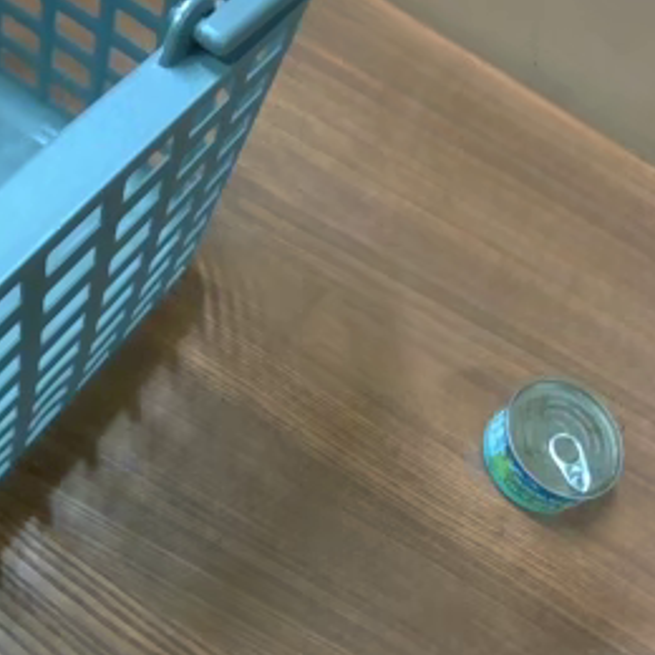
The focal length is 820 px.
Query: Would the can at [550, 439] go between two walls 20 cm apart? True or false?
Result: True
